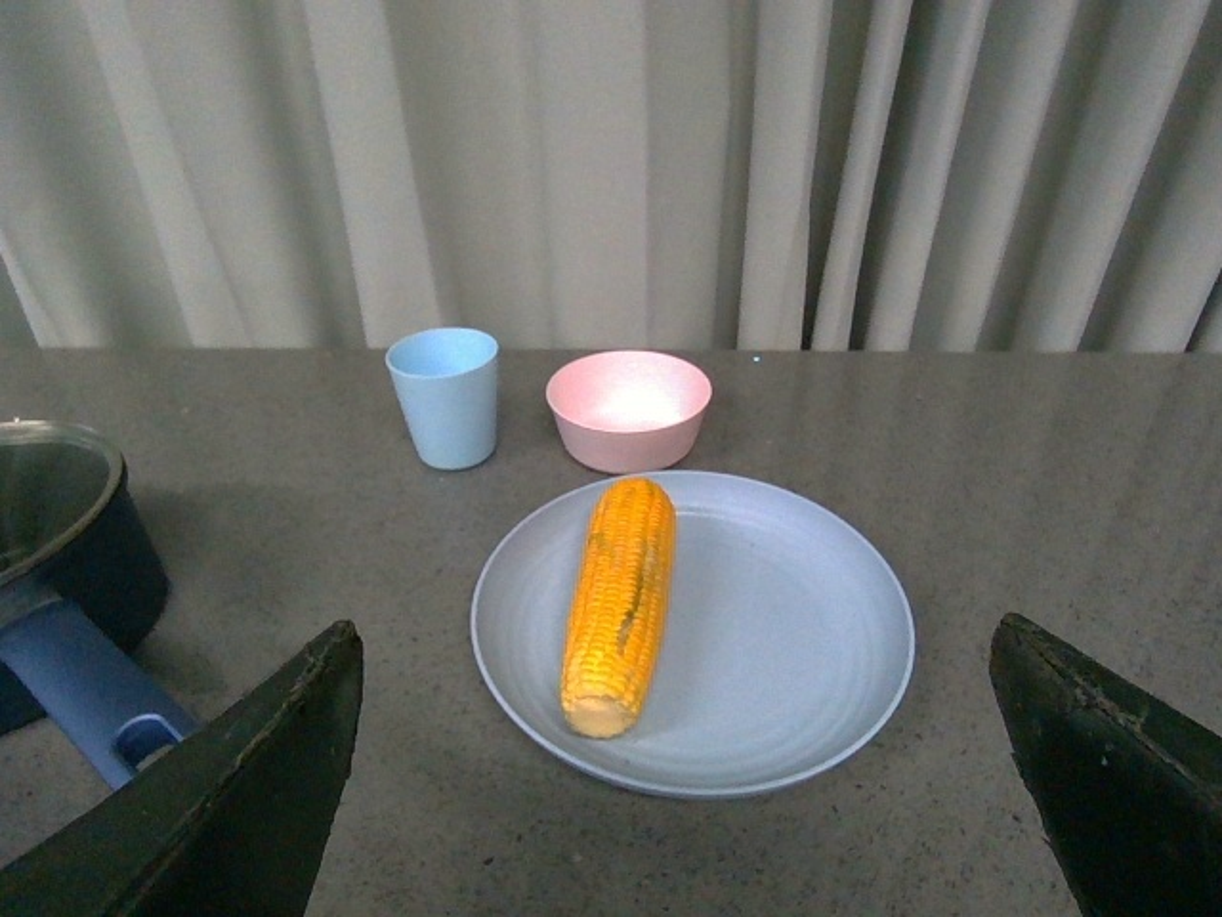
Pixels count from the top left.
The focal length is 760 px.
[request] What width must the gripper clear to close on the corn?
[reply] 4.7 centimeters
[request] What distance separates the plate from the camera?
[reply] 40.8 centimeters
